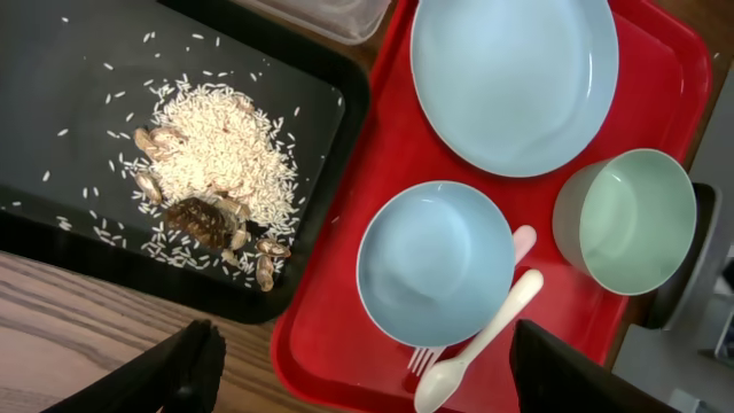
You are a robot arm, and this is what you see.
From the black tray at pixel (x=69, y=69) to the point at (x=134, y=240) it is 0.118 m.
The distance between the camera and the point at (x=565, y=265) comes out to 0.341 m.
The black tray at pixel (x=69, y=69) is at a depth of 0.239 m.
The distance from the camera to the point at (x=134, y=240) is 0.257 m.
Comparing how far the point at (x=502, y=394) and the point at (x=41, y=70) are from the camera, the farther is the point at (x=502, y=394).
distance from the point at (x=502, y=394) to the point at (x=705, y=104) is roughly 0.343 m
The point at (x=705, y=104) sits 0.362 m from the camera.
